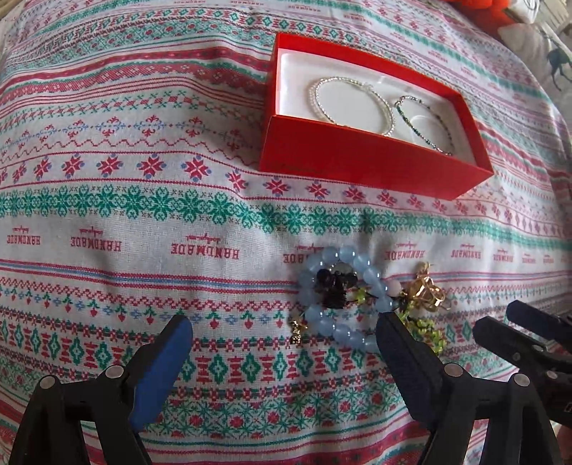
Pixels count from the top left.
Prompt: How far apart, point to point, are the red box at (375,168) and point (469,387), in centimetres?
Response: approximately 14.9 cm

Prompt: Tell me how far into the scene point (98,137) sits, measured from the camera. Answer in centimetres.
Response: approximately 13.5 cm

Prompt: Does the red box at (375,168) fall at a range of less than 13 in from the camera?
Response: yes

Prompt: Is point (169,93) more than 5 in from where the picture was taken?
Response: yes

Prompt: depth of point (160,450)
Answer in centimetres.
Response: approximately 10.5 cm

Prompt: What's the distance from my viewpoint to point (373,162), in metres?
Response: approximately 0.163 m

